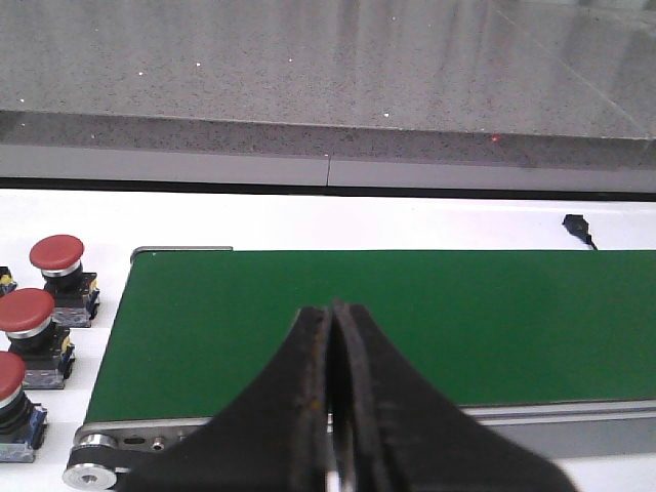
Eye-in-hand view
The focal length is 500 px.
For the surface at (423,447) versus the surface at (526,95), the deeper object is the surface at (526,95).
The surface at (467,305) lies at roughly 38.8 cm from the camera.
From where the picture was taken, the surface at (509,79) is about 71.1 cm away.
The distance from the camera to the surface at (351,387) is 8.4 cm.
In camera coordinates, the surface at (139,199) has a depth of 57.3 cm.
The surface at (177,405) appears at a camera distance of 30.2 cm.
